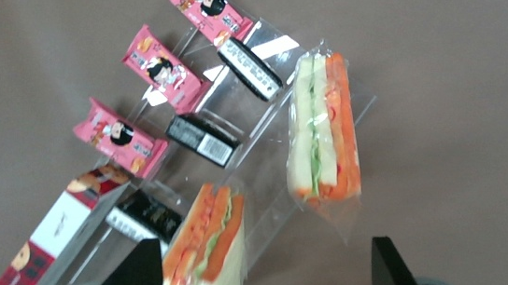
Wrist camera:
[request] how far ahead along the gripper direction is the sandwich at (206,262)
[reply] The sandwich at (206,262) lies ahead of the gripper tips, along the gripper axis, by 11.9 centimetres.
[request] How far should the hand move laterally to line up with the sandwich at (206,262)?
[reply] I need to move sideways to line up with the sandwich at (206,262), and the move is 5.9 centimetres to the left.
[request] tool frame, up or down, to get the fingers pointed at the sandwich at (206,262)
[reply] In the end effector's frame, pointing straight at the sandwich at (206,262) requires the gripper to move down.
